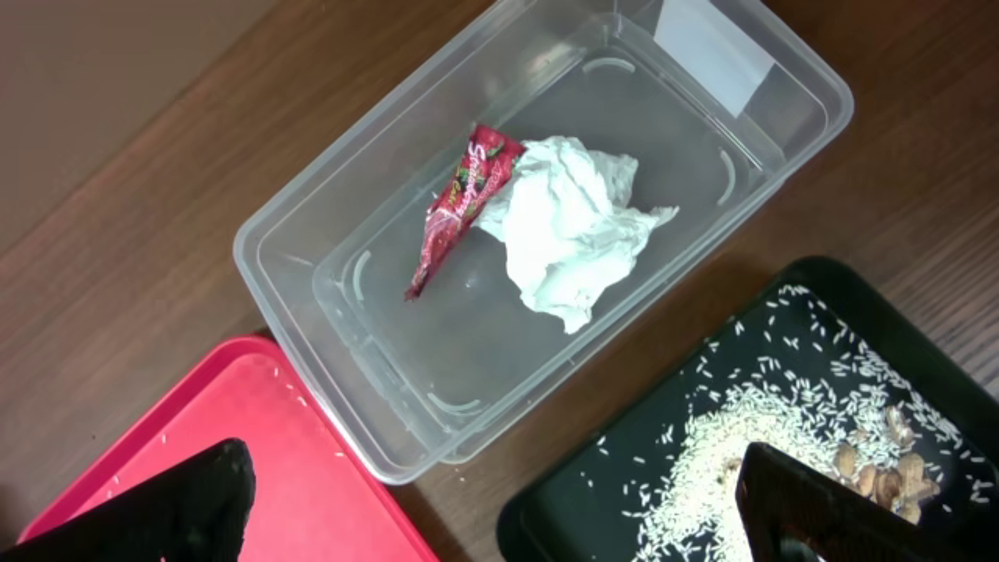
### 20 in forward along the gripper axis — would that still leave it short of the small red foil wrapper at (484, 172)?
No

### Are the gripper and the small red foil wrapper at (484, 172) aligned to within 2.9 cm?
Yes

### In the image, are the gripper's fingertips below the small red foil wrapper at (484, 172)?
Yes

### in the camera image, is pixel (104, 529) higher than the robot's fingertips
No

